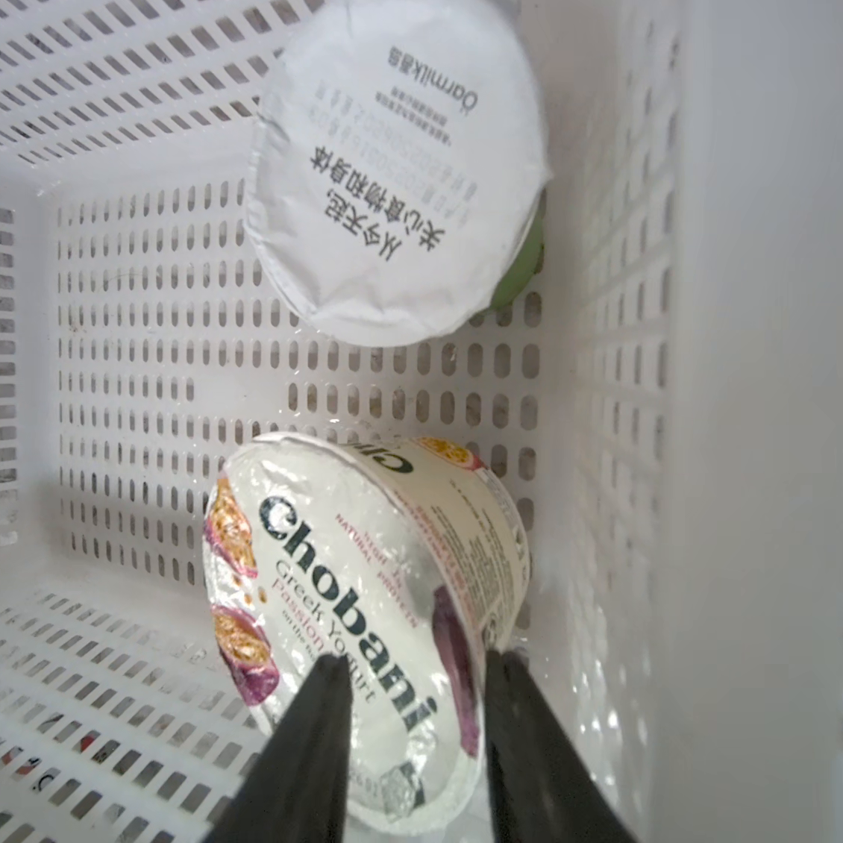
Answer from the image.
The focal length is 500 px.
(1) how far do I still have to push forward to be even with the Chobani cup at (363, 546)
In centimetres, please.
Solution: 2.4 centimeters
(2) To aim at the Chobani cup at (363, 546), where should the TCP go, across and up or down? In centimetres, please.
Solution: left 1.4 centimeters / up 0.9 centimeters
